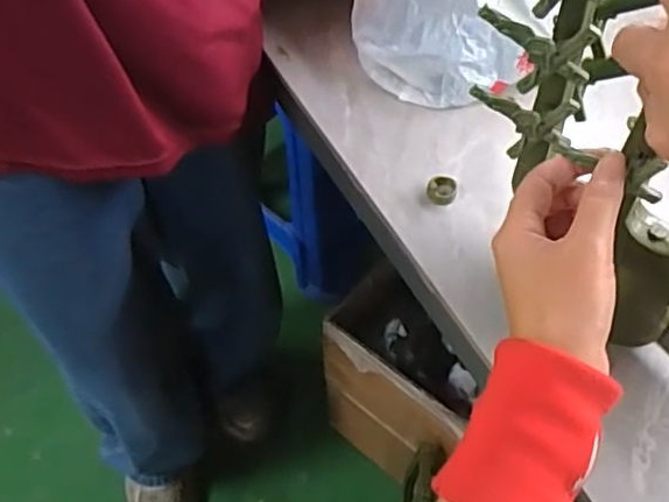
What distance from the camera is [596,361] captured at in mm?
335

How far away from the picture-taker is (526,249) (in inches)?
14.13

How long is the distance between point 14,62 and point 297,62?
23.9 cm

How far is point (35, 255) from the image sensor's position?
64.0 cm

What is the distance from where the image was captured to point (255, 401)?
1184 millimetres

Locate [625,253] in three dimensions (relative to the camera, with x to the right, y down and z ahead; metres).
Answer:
(0.189, 0.002, 0.433)

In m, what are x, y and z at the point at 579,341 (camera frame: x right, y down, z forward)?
(0.122, 0.045, 0.330)

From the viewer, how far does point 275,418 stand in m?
1.196

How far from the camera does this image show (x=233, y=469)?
45.27 inches

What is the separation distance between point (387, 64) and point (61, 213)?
30.7cm

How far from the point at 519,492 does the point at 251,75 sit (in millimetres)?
469

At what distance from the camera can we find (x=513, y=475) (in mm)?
310

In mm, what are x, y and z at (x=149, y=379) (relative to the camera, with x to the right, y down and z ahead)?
(-203, 146, 790)

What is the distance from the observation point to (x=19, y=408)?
1.194 metres

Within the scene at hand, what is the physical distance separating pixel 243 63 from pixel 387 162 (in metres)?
0.171

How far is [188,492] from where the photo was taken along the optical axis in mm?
1101

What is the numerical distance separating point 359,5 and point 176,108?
7.46 inches
